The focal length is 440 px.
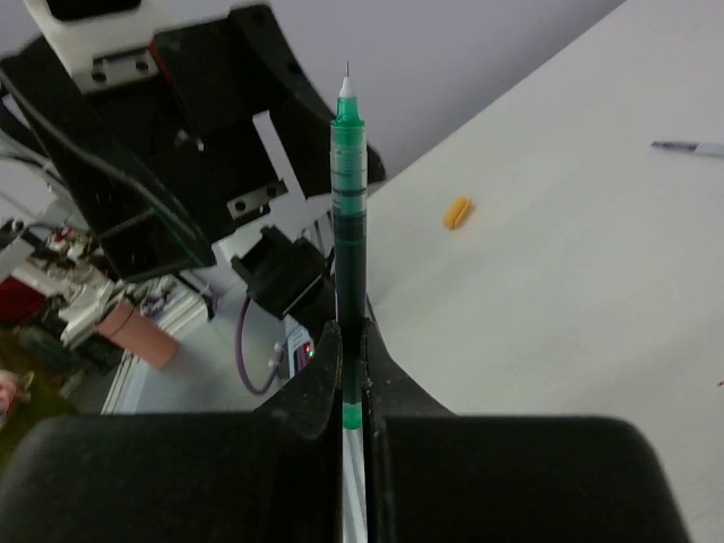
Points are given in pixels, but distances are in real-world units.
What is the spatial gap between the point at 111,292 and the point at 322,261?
1.069 meters

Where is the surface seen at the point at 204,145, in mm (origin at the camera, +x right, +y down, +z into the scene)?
(-80, -66, 227)

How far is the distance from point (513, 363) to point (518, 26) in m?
0.589

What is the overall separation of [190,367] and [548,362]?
588mm

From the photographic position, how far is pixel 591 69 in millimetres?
595

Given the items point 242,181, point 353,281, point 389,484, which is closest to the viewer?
point 389,484

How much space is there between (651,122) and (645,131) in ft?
0.044

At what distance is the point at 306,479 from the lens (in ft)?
0.157

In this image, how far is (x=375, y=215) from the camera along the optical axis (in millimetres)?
696

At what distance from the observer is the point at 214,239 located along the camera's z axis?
0.724 feet

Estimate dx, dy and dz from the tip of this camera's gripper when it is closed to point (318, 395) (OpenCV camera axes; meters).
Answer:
(-0.006, 0.004, -0.061)

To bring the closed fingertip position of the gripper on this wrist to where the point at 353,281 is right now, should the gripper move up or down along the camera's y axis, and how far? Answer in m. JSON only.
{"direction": "up", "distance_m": 0.018}

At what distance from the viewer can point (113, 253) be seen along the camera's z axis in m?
0.190

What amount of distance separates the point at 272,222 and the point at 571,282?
0.548m

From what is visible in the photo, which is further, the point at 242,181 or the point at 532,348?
the point at 532,348

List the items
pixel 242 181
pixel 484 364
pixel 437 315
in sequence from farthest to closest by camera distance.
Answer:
pixel 437 315, pixel 484 364, pixel 242 181

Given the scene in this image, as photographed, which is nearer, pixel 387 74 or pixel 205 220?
pixel 205 220

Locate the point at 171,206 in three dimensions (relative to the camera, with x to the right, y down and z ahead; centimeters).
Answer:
(-6.5, -2.3, 15.1)

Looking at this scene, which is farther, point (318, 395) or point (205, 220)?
point (205, 220)

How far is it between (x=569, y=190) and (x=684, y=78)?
0.580 ft

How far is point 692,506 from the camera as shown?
24.6cm

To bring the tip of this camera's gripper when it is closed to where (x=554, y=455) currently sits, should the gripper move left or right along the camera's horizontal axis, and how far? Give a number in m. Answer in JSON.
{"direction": "right", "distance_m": 0.016}

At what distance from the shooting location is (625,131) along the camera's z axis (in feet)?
1.556

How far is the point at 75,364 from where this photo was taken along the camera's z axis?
12.981ft

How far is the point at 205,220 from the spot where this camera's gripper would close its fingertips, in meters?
0.112

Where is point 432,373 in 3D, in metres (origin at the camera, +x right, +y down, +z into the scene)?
(0.069, 0.096, 0.420)

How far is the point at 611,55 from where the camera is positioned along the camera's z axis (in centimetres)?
58.5
